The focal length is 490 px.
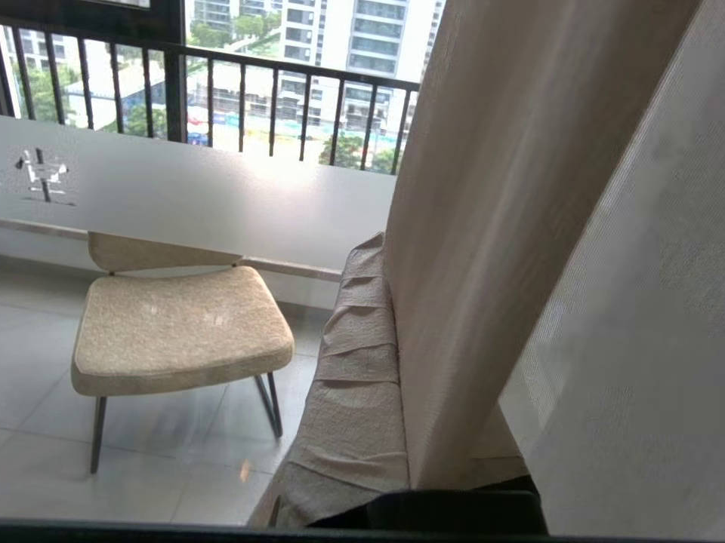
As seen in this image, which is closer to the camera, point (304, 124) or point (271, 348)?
point (271, 348)

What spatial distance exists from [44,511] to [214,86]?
4.884ft

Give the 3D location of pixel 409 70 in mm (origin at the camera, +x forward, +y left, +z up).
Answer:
(1797, -174, 734)

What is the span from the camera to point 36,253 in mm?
2161

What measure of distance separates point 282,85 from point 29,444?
1471mm

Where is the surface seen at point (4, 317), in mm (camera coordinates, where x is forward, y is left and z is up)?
(1913, 1435, -187)

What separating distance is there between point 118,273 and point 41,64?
2.967 ft

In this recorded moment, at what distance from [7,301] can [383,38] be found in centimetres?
184.3

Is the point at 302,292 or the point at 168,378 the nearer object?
the point at 168,378

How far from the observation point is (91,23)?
177.2 cm

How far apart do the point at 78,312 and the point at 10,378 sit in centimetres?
38.9

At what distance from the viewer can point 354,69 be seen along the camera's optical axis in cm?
179.8

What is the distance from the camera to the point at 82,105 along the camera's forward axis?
1.91m

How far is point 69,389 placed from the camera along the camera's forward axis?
1.66 meters

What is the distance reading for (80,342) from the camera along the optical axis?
1316mm

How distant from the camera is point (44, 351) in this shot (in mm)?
1800

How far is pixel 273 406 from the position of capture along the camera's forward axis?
172.5cm

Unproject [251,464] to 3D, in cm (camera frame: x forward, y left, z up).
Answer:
(154.0, 35.3, -61.5)

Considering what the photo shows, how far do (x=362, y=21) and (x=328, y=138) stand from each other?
16.78 inches

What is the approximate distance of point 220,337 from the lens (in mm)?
1444
